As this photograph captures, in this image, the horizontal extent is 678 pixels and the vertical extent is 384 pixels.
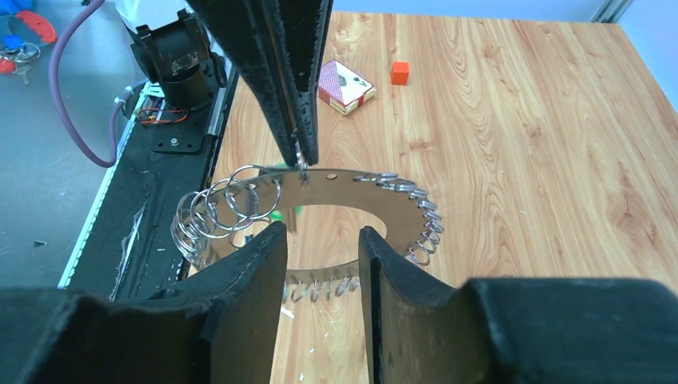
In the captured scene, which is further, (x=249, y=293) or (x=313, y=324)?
(x=313, y=324)

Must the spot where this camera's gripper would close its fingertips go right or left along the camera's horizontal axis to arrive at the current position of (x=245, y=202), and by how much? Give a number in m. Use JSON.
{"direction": "left", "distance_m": 0.031}

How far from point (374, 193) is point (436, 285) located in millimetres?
79

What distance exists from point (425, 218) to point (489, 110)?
1.464 feet

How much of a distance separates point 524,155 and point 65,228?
61.6cm

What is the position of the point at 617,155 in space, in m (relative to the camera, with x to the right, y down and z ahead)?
(0.415, -0.051, 0.499)

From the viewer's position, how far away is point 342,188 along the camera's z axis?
148 millimetres

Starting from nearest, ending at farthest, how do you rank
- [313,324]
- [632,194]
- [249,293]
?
1. [249,293]
2. [313,324]
3. [632,194]

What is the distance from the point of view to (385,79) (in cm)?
56.6

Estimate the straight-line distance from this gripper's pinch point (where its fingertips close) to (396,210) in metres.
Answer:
0.037

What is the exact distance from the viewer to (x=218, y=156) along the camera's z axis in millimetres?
477

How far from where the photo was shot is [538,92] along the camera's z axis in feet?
1.842

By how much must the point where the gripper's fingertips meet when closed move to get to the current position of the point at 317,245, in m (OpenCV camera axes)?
(-0.016, 0.048, 0.265)

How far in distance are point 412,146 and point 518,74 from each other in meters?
0.258

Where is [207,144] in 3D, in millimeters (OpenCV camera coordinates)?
(-181, -65, 484)

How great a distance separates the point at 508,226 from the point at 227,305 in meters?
0.437

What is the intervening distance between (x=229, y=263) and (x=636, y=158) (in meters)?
0.621

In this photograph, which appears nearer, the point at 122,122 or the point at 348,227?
the point at 348,227

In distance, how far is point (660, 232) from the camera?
43.6 centimetres

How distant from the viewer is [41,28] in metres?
0.597

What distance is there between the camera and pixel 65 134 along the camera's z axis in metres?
0.486

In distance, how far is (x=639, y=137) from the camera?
518 mm

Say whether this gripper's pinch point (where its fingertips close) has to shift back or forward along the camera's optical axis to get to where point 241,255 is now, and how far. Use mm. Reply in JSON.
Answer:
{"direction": "back", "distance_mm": 41}

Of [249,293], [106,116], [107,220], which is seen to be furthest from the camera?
[106,116]

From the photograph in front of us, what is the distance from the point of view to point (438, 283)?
0.255 feet

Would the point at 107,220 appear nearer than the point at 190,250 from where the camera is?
No

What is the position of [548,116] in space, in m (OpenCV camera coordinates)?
(0.334, -0.116, 0.535)
